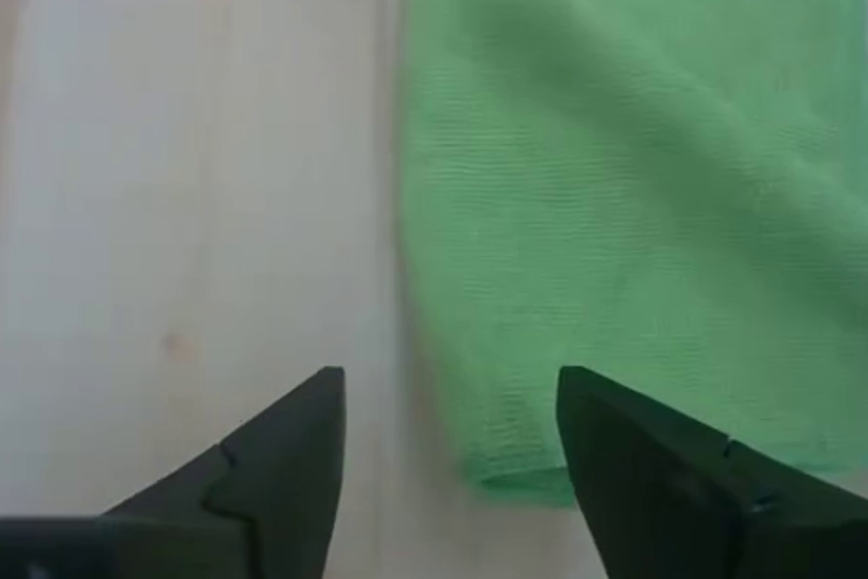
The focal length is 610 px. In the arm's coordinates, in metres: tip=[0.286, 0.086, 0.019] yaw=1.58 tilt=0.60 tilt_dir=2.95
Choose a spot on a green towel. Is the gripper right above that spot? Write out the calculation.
Green towel: pixel (663, 240)
Spot straight below the gripper: (416, 394)
Gap right in the image ~ 0.066 m
Gap up in the image ~ 0.041 m
Image right, in the arm's axes = (cos(yaw), sin(yaw)) = (cos(1.58), sin(1.58)) = (-0.009, 1.000)
Image up, in the arm's axes = (-sin(yaw), cos(yaw)) = (-1.000, -0.009)
Move = gap right * image right + gap up * image up = 0.066 * (-0.009, 1.000) + 0.041 * (-1.000, -0.009) = (-0.042, 0.066) m
Goal = tip + move = (0.286, 0.086) + (-0.042, 0.066) = (0.244, 0.152) m
Distance to move = sqrt((-0.042)**2 + 0.066**2) = 0.078 m
Lined up (within 0.02 m)? 0.078 >= 0.02, so no
